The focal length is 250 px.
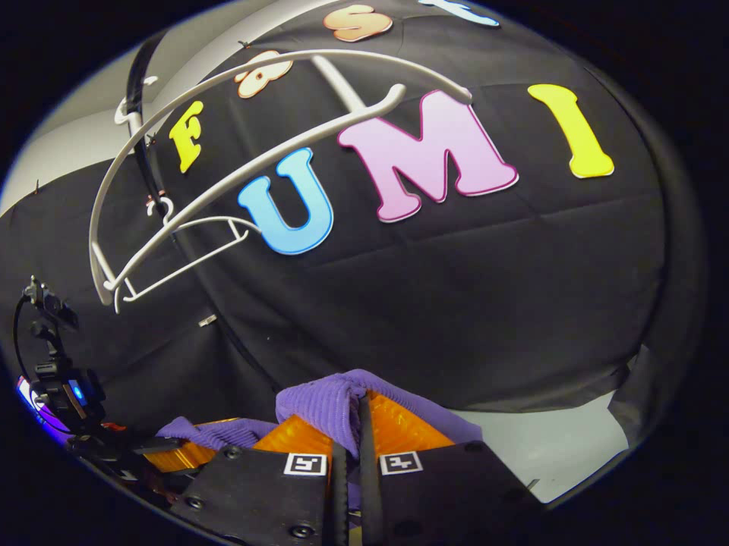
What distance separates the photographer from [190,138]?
0.634m

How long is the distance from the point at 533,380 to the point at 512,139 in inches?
34.83

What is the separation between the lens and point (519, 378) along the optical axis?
0.680 m

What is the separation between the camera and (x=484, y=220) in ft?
1.566

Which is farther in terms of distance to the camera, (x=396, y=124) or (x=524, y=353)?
(x=524, y=353)

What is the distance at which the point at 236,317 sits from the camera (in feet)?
3.213

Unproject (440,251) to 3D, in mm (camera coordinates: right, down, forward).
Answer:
(181, -59, 561)

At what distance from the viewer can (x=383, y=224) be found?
22.77 inches

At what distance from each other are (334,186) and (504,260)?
0.461 m

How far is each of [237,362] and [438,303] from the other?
95.4 centimetres

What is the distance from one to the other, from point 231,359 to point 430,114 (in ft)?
4.179

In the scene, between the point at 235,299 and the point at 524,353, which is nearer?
the point at 524,353

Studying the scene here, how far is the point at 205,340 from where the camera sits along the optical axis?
35.13 inches

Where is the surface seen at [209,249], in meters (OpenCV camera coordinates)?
(-0.633, -0.114, 0.853)

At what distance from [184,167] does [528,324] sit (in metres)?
1.381

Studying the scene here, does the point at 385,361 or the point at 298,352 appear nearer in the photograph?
the point at 385,361

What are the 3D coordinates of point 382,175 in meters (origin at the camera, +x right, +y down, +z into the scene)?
(0.043, -0.248, 0.506)

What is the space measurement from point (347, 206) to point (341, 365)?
0.701 meters

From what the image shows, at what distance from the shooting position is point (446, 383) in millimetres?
790

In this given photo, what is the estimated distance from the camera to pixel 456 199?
0.478 meters

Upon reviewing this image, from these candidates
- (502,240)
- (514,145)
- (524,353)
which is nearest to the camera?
(514,145)

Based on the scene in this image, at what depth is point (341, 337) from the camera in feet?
2.737

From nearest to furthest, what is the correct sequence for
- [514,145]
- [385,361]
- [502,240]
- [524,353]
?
[514,145]
[502,240]
[524,353]
[385,361]
